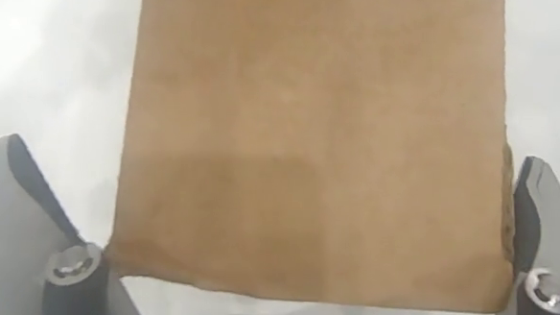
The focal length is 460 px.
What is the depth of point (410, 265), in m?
0.10
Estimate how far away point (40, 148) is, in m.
0.17
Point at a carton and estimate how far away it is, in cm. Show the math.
Location: (313, 101)
Edges: (129, 102), (504, 125)
Size in the image = sqrt((504 - 129)^2 + (125 - 102)^2) = 376 px
Physical size: about 8.1 cm
Distance from the camera = focal length * physical size / size in the image = 460 * 8.1 / 376 = 9.9 cm
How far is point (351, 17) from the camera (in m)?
0.10
